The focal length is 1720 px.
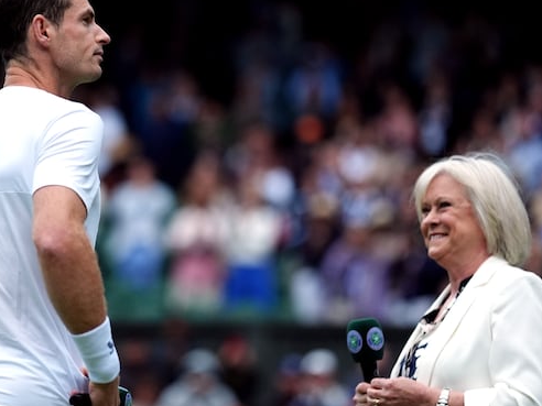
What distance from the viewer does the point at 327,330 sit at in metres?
15.1

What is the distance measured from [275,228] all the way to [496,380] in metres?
10.9

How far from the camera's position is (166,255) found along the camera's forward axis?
16578 mm

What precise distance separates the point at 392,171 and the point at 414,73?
3.38 meters

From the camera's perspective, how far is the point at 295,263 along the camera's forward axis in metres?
15.9

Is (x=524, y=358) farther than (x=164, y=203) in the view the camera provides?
No

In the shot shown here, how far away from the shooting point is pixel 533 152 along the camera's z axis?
1611 centimetres

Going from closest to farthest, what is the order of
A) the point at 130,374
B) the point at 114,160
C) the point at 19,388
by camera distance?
the point at 19,388 < the point at 130,374 < the point at 114,160

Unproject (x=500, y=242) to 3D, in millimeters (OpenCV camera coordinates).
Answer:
(708, 122, 5330)

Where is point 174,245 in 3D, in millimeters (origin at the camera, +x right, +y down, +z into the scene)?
(-917, 409, 16333)

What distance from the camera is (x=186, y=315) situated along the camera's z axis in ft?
52.3

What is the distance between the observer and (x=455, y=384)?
16.9 feet

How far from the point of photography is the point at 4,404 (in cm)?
446

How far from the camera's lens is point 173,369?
1497 cm

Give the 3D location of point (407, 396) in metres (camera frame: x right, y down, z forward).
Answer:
(0.40, 0.57, 5.07)

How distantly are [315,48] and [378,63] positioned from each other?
120cm

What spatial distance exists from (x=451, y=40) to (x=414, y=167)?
3900 millimetres

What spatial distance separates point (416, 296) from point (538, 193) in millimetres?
1623

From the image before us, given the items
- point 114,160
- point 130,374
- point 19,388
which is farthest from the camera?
point 114,160

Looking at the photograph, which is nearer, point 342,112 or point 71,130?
point 71,130

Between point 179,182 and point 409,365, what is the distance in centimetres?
1293

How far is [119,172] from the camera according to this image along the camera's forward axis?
59.3ft
